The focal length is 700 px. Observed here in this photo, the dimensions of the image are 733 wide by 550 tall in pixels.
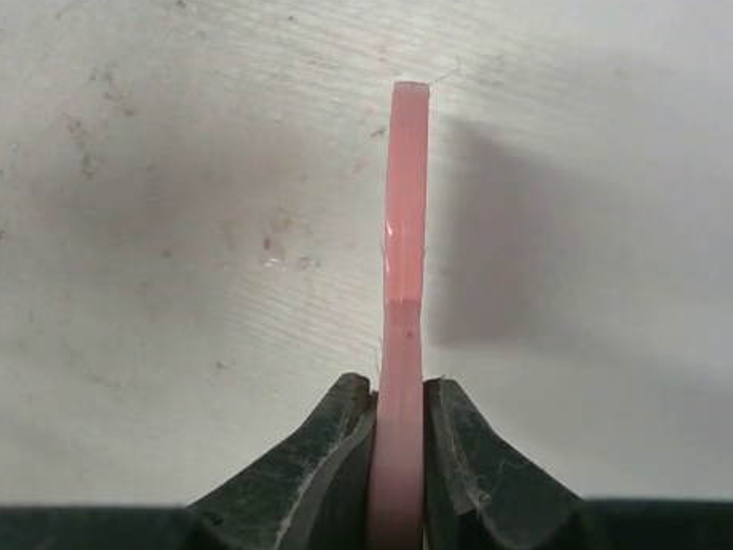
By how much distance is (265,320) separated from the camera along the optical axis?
1.108ft

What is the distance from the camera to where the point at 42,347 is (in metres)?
0.376

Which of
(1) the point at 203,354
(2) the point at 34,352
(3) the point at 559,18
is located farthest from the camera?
(2) the point at 34,352

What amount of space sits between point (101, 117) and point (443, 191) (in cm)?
17.1

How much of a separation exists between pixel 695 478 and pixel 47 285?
1.084 feet

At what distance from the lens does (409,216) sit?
0.519 ft

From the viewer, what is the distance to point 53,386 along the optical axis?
0.377m

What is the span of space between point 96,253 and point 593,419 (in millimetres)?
255

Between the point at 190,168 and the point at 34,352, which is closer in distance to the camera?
the point at 190,168

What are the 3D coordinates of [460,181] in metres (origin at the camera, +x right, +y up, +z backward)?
(0.042, 0.040, -0.303)

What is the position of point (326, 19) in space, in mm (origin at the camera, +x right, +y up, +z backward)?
(-17, 111, -310)

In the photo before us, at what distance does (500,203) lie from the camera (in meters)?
0.299

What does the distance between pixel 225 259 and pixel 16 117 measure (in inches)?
5.13

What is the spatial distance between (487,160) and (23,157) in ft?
0.768

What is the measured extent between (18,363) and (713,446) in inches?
13.83

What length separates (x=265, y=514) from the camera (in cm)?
7.6

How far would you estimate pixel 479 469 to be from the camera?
91 mm

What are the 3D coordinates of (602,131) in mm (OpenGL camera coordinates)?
(98, 59, -284)

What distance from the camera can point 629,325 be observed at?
0.954 feet

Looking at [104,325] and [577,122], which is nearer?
[577,122]

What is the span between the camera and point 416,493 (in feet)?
0.375

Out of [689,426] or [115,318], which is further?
[115,318]

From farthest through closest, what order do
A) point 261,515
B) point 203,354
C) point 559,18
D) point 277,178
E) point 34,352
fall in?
point 34,352 → point 203,354 → point 277,178 → point 559,18 → point 261,515
